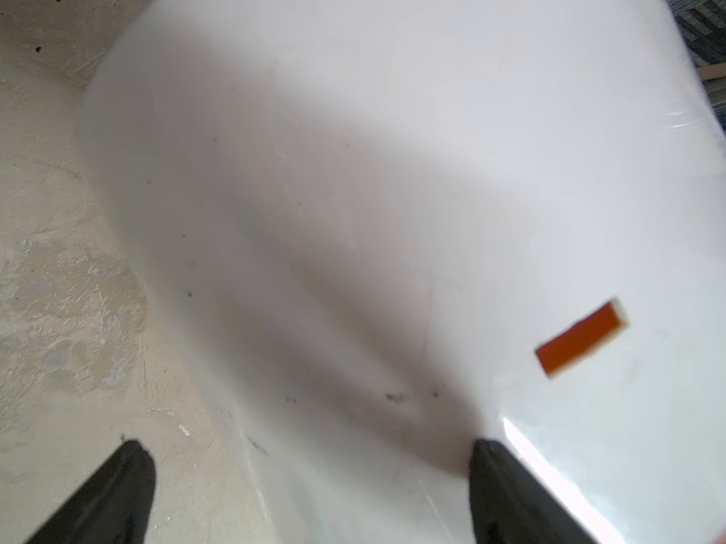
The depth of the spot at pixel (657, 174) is 11 cm.
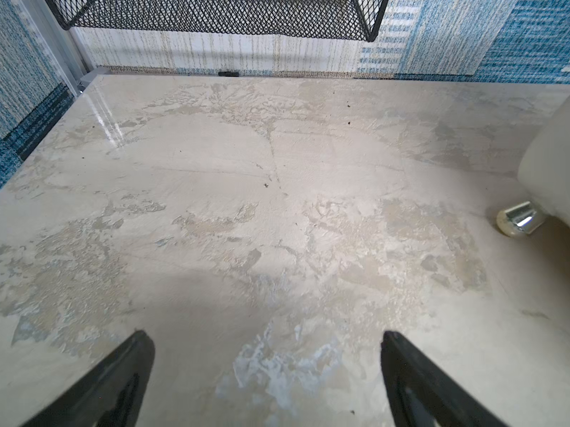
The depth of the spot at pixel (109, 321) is 15 cm.
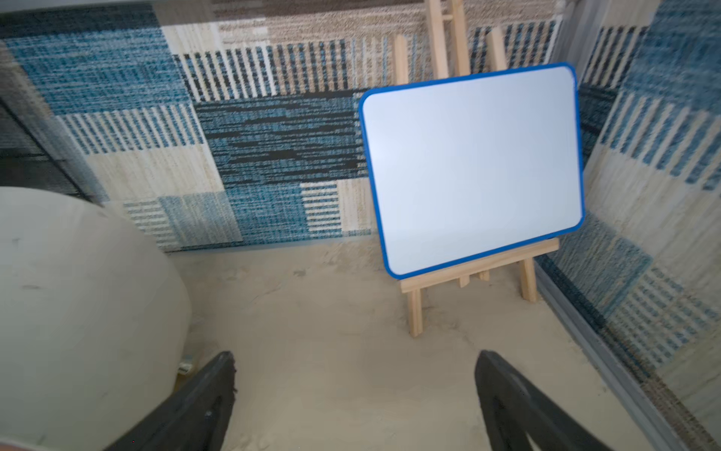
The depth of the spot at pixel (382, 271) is 44 cm.
